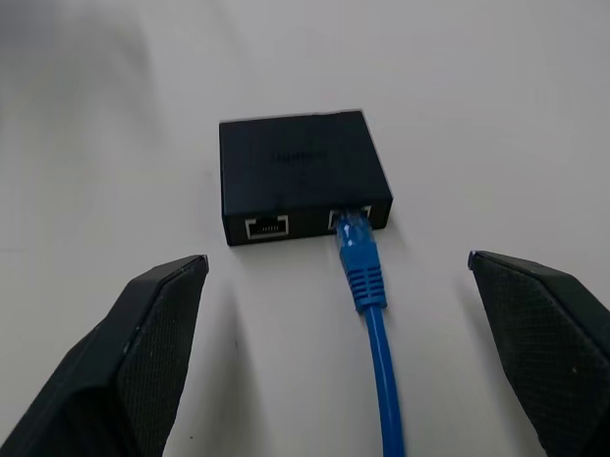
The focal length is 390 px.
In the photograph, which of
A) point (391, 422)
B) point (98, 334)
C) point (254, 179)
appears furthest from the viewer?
point (254, 179)

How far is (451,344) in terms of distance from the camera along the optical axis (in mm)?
118

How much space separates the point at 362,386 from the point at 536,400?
4.8 cm

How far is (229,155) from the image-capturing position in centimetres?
14.0

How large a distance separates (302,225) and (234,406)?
61 millimetres

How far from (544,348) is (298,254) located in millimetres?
83

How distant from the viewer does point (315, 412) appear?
0.351ft

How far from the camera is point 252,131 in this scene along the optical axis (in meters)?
0.148

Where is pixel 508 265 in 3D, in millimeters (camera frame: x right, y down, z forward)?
(45, 8, 85)

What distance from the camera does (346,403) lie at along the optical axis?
0.354 feet

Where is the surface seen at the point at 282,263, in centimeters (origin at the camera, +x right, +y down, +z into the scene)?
(-0.8, 1.3, 13.6)

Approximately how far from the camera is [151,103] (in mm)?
189

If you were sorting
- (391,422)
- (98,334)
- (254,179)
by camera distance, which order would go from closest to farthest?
(98,334) → (391,422) → (254,179)

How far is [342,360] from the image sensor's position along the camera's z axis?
0.115 meters

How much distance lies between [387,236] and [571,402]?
3.41 inches

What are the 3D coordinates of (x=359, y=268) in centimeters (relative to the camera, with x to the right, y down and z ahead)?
(1.7, 1.3, 12.4)

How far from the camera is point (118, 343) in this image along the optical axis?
60 mm

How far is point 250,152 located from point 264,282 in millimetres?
47

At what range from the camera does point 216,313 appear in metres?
0.124

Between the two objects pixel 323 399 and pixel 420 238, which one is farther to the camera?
pixel 420 238

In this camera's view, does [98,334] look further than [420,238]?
No

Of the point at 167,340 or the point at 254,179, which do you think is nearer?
the point at 167,340

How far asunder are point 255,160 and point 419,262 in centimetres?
6.9
